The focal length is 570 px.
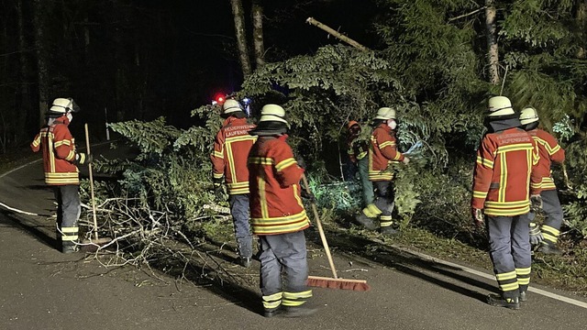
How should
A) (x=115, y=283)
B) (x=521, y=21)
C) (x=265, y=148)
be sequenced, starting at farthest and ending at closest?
(x=521, y=21)
(x=115, y=283)
(x=265, y=148)

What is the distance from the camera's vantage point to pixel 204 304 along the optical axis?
5.40 metres

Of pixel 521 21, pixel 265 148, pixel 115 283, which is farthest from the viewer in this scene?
pixel 521 21

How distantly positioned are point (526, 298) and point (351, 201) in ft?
15.9

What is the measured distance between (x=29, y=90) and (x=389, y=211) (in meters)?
27.6

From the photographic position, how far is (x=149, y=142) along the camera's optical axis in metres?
9.62

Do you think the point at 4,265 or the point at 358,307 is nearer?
the point at 358,307

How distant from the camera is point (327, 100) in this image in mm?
10391

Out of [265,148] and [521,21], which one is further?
[521,21]

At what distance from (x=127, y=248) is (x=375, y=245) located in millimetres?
3328

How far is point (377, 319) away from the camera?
4.93 m

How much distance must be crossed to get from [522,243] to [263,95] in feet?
20.9

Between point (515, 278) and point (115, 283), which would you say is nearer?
point (515, 278)

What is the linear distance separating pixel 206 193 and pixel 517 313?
17.7ft

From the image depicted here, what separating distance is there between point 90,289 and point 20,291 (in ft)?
2.32

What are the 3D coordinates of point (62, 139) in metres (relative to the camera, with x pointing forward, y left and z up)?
(7.21, 2.91, 0.32)

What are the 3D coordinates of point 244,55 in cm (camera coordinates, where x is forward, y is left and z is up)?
(1313, 113, 252)

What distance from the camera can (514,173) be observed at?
16.7ft

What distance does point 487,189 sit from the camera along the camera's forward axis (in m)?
5.08

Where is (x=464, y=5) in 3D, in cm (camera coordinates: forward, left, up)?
(1000, -300, 280)

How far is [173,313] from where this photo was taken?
5164 millimetres

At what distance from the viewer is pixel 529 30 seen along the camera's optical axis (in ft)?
30.2

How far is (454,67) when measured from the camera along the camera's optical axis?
32.1ft
